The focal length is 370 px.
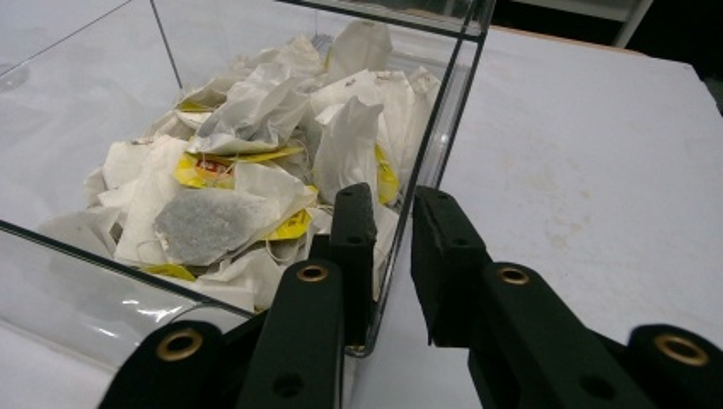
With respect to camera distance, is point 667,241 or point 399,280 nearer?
point 399,280

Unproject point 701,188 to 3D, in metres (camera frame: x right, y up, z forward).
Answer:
(0.232, 0.011, 0.251)

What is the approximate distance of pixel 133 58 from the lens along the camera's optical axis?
0.33 metres

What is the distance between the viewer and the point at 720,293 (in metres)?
0.20

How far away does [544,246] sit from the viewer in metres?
0.21

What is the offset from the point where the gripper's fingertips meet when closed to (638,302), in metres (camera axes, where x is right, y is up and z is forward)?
(0.136, -0.045, 0.079)

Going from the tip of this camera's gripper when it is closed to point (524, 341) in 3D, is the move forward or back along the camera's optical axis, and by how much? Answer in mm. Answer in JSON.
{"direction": "back", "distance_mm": 56}

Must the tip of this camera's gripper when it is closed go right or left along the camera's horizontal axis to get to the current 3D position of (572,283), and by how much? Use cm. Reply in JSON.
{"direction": "right", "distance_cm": 10.4}

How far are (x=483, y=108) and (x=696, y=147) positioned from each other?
0.16 metres

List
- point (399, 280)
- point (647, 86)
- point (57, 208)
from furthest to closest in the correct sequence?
point (647, 86) > point (57, 208) > point (399, 280)

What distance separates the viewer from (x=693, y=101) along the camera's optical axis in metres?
0.32

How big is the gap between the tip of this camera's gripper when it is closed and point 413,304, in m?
0.09

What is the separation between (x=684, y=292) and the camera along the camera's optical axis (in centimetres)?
19.7

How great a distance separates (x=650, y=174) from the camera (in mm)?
257

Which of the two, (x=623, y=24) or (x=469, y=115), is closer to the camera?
(x=469, y=115)

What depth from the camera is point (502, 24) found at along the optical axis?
1918mm

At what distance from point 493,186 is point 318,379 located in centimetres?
21.6

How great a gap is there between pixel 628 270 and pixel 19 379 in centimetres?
29.8

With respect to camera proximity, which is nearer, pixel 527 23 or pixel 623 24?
pixel 623 24

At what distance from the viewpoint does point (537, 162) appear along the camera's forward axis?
0.26m

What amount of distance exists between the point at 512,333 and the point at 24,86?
0.39 meters

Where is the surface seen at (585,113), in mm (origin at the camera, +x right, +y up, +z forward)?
(185, 75, 303)

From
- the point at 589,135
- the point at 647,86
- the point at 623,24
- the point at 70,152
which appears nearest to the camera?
the point at 70,152

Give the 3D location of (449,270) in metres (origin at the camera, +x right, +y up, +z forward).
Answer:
(0.018, -0.014, 0.077)

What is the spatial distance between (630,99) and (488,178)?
184 mm

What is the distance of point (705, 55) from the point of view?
5.360 ft

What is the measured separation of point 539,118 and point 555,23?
1.87 metres
